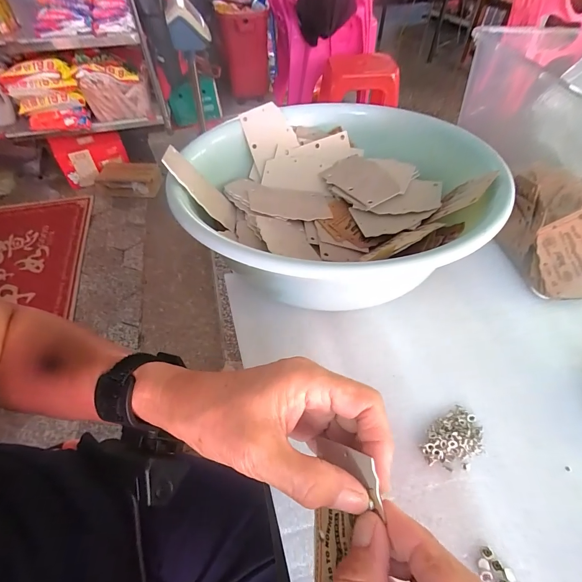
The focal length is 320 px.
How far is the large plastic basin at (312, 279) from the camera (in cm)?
31.5
